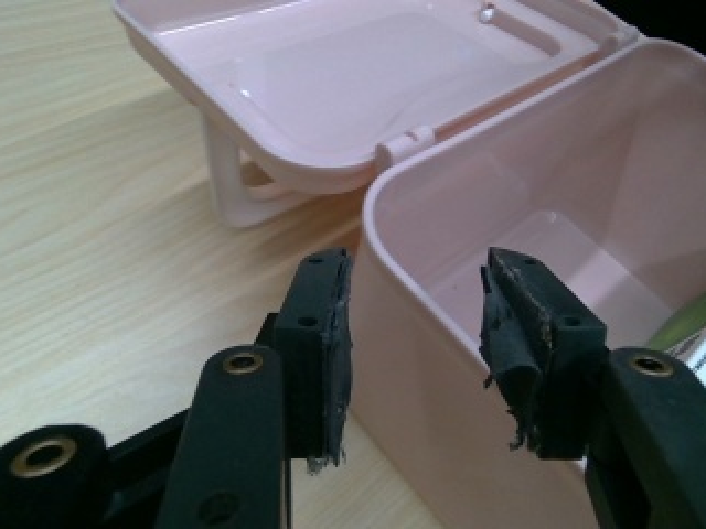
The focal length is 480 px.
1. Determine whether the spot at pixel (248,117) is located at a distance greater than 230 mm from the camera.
no
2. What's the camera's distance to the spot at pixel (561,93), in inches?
7.8 in
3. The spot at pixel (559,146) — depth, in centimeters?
24.9 cm
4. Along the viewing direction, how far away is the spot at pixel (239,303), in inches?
10.1 in
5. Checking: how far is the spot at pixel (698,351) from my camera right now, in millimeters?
168 mm
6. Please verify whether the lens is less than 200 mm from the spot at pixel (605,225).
no
